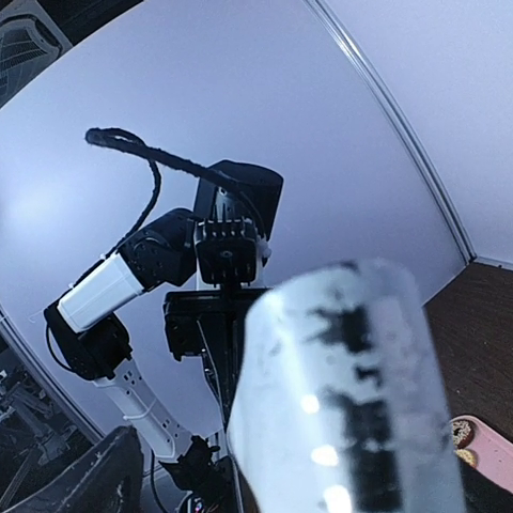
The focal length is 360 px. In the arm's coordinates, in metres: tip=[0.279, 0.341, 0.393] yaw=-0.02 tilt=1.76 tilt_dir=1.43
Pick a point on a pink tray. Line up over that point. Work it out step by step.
Pink tray: at (504, 464)
Spot straight below the gripper: below the image
Error right in the image ≈ 0.120 m
Error up in the image ≈ 0.193 m
Image right, in the arm's axes = (cos(yaw), sin(yaw)) = (cos(-0.02), sin(-0.02)) = (1.000, -0.020)
Image up, in the arm's axes = (-sin(yaw), cos(yaw)) = (0.020, 1.000)
Move = error right × image right + error up × image up = 0.120 × (1.000, -0.020) + 0.193 × (0.020, 1.000) = (0.124, 0.191) m
New position = tip + move = (0.279, 0.341) + (0.124, 0.191) = (0.403, 0.532) m
Length of the move = √(0.124² + 0.191²) = 0.228 m
Already lined up (within 0.02 m)? 0.228 ≥ 0.02, so no
